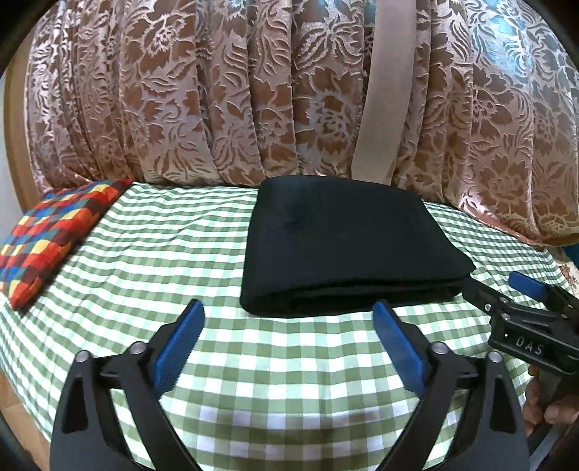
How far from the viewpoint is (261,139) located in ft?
1.34

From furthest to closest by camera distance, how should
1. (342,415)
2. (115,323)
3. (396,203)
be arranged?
(396,203), (115,323), (342,415)

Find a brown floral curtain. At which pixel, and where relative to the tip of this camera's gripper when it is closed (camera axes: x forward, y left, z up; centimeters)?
(253, 91), offset (21.1, 6.6, 31.5)

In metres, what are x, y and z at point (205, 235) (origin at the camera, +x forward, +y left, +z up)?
(0.343, 0.137, 0.011)

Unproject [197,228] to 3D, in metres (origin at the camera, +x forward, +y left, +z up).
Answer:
(0.359, 0.157, 0.024)

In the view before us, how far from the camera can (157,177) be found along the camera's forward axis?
0.48 meters

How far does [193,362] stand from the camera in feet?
0.59

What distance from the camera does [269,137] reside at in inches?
15.86

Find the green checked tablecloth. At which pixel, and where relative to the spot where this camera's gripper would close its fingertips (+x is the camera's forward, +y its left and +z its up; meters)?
(152, 254), offset (0.171, 0.214, 0.016)

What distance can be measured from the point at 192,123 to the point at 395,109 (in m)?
0.40

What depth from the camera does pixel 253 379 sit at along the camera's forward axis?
17.1 cm

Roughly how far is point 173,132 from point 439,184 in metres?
0.64

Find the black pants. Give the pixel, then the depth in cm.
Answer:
(344, 243), 24.5 cm

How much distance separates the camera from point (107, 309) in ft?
0.71

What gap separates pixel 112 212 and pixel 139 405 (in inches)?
20.44

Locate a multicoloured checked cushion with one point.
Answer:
[51, 236]

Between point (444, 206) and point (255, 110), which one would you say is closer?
point (255, 110)

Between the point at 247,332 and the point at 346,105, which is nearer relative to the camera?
the point at 247,332

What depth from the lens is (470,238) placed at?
1.235 feet

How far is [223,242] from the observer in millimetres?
328

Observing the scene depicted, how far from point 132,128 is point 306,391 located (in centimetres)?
57.3
